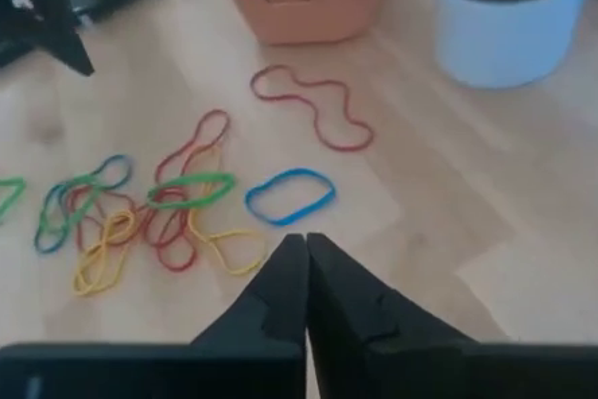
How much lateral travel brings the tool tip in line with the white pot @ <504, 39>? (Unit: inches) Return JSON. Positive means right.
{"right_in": 6.3}

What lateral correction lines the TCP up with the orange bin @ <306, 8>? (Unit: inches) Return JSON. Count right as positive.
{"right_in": 1.2}

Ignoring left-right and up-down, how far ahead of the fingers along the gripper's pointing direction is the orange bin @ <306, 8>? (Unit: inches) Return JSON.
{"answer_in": 12.6}

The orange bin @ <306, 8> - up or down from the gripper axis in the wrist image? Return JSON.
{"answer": "up"}

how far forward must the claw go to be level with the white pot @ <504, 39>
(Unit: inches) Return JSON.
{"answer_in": 8.8}

